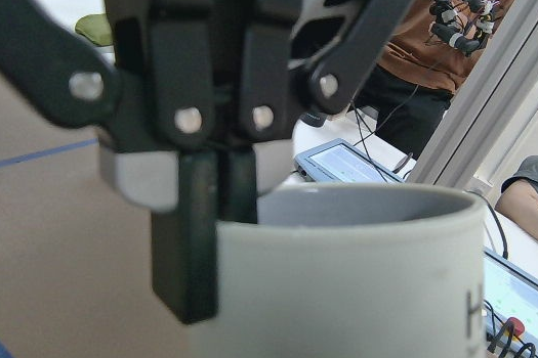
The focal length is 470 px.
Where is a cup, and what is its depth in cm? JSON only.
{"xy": [353, 283], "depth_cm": 10.9}
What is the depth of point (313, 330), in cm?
11.0
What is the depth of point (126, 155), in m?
0.107
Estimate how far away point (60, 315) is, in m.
0.411
